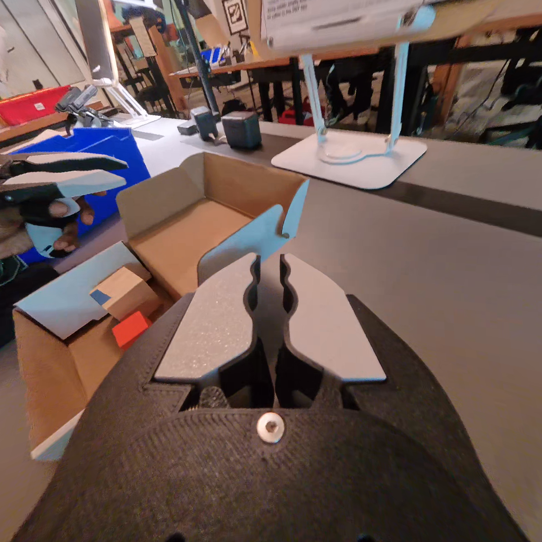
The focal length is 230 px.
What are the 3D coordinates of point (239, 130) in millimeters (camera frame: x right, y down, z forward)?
(-67, -297, 482)

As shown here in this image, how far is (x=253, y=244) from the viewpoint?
16.3 cm

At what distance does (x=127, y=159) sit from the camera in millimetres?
395

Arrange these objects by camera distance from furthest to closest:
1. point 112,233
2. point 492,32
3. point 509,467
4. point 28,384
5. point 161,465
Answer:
point 492,32 > point 112,233 > point 28,384 > point 509,467 > point 161,465

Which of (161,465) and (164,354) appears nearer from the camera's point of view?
(161,465)

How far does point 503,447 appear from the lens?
128 mm

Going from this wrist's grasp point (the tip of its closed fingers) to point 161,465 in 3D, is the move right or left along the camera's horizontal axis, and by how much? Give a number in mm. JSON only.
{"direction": "left", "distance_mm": 21}

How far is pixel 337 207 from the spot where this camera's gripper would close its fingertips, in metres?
0.199

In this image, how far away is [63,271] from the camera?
0.317 m

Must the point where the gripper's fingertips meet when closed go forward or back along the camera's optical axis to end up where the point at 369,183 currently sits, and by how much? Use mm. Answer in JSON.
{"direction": "forward", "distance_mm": 179}

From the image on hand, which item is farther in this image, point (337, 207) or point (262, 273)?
point (337, 207)

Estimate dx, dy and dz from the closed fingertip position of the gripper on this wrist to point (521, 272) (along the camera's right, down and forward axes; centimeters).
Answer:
(21.6, 0.9, 5.1)

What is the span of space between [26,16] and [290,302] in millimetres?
7834

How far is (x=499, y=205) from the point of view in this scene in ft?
0.837

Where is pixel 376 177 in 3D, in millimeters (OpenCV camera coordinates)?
(153, -136, 330)

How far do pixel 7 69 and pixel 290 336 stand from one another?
7.444 metres

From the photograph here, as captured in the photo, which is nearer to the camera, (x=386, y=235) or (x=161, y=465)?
(x=161, y=465)

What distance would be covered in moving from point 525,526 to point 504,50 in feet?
5.561

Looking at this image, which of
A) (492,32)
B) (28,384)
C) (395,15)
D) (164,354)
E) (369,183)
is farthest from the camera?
(492,32)

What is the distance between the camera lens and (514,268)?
20.0 cm

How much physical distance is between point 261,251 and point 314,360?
0.381ft

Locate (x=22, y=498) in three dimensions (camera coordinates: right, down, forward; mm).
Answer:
(-165, 151, 151)

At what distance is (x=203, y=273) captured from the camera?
0.140 meters

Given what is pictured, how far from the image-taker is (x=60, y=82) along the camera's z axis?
4819mm

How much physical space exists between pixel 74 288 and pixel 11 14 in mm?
7614

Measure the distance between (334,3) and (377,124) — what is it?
5.915 ft

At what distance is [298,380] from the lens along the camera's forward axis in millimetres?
73
